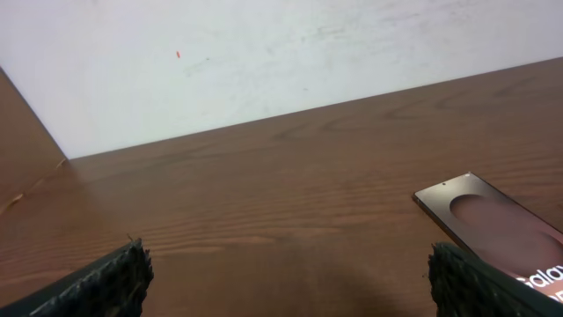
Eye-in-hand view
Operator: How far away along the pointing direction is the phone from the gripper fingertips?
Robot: 14.4 centimeters
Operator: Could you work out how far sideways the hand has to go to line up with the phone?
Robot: 19.6 centimeters right
